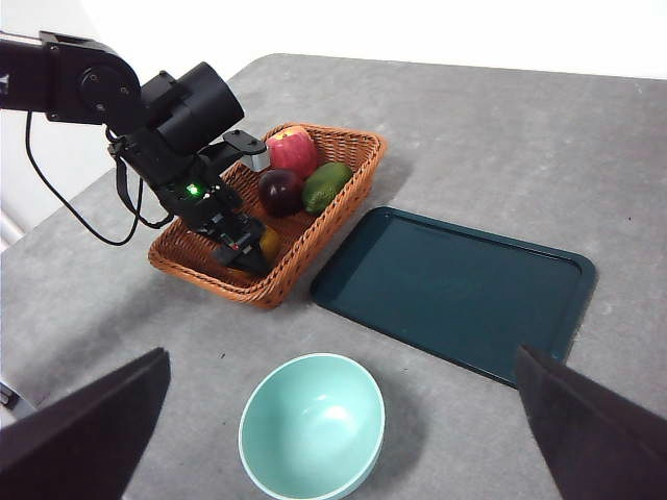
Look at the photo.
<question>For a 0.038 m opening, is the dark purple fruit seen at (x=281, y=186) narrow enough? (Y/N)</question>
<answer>N.</answer>
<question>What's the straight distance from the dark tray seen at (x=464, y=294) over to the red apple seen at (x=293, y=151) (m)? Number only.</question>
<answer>0.294</answer>
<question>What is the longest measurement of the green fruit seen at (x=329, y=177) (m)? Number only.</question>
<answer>0.074</answer>
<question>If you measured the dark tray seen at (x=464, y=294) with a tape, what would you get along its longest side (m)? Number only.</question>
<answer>0.268</answer>
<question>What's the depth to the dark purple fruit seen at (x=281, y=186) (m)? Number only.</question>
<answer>0.590</answer>
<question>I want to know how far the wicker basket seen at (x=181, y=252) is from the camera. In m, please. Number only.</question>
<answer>0.583</answer>
